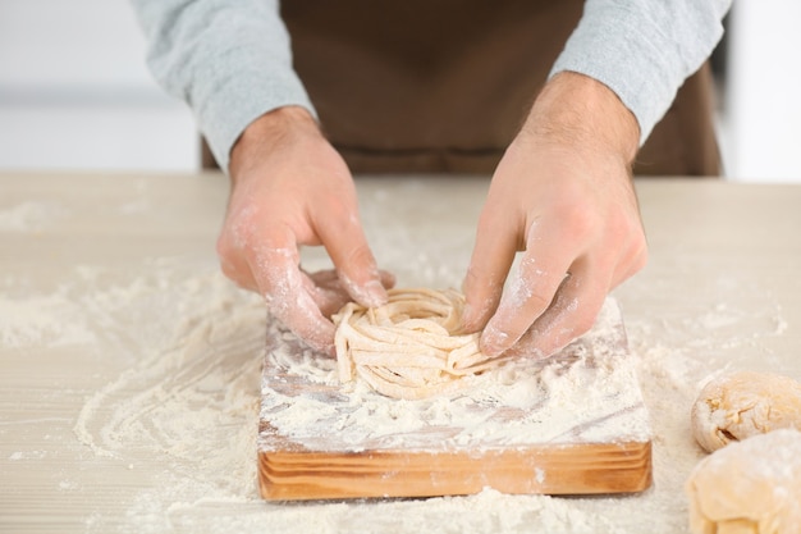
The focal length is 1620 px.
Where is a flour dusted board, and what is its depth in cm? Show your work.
Location: (457, 432)
Edges: (261, 436), (645, 420)
Apparent size = √((645 - 261)² + (436 - 420)²) = 384 px
True size ≈ 21.5 cm
Distance = focal length × true size / apparent size = 1620 × 21.5 / 384 = 90.7 cm
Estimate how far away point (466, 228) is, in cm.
125.3
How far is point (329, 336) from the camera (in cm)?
99.2
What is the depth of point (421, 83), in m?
1.355
